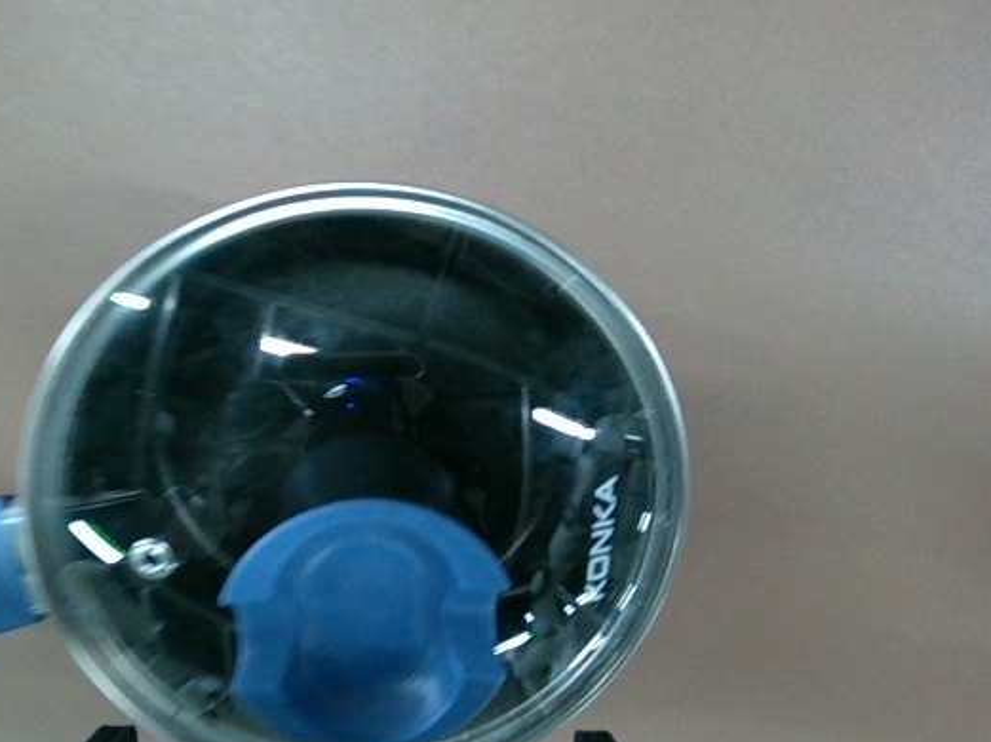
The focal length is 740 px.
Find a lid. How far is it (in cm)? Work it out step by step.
Pixel: (354, 451)
Edges: (23, 487), (685, 487)
Size in the image = 685 - 23 = 662 px
Real size ≈ 18.0 cm
Distance from the camera = focal length * real size / size in the image = 740 * 18.0 / 662 = 20.1 cm
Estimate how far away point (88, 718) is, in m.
0.313
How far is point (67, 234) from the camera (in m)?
0.246
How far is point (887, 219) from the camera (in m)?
0.270
